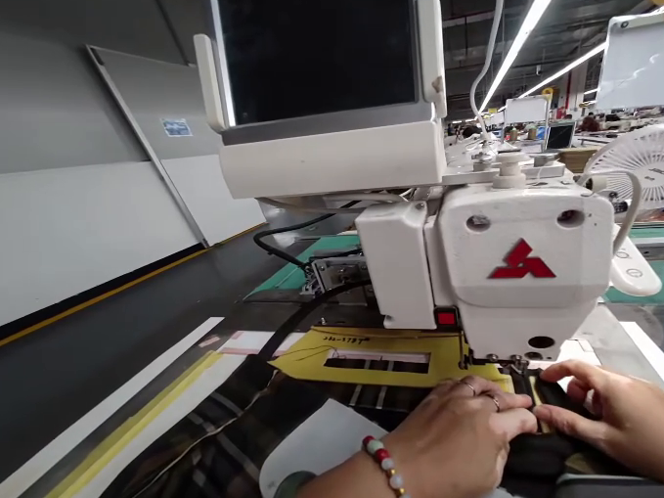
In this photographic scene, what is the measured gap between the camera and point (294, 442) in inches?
10.79

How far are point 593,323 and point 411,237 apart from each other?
13.03 inches

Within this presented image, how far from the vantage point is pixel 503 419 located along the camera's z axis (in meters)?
0.200

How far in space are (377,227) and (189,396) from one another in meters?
0.350

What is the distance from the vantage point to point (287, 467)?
0.850ft

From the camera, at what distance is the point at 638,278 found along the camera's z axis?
17.9 centimetres

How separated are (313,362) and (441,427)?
0.207 meters

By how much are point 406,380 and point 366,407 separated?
0.051m

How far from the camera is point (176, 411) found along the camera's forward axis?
14.52 inches

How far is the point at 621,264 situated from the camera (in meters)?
0.190

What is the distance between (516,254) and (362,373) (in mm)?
261

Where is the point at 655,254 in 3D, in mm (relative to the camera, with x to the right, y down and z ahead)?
(508, 12, 398)

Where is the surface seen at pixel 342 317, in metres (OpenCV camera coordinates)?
(0.018, 0.127, 0.445)

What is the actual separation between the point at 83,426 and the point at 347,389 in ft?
0.931

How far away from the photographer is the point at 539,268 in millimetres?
168

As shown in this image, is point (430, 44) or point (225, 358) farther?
point (225, 358)

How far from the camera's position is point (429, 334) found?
37.2 cm

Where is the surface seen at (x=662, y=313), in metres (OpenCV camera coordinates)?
(0.421, 0.111, 0.323)

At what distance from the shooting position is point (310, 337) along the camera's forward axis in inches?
17.06
